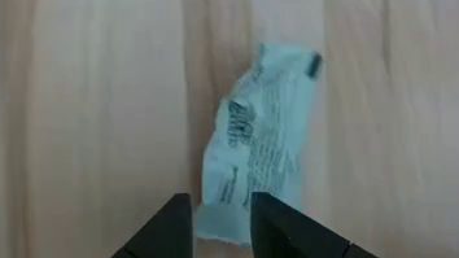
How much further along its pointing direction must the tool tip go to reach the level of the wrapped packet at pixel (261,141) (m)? 0.010 m
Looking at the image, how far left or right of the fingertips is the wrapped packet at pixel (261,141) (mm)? 12 mm right
